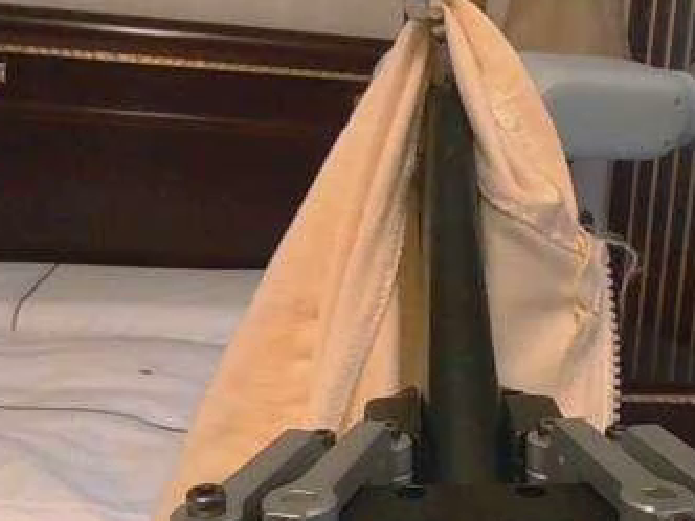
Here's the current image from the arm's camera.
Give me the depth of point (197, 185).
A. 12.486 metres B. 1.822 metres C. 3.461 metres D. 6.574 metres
B
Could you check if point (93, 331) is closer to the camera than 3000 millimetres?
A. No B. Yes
B
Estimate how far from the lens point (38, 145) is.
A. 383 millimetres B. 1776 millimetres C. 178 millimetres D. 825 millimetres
B
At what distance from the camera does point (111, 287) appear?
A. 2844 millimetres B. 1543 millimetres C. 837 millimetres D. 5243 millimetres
B
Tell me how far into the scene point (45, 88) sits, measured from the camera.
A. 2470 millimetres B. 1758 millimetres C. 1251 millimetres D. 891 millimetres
B
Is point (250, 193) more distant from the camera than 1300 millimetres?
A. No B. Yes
B
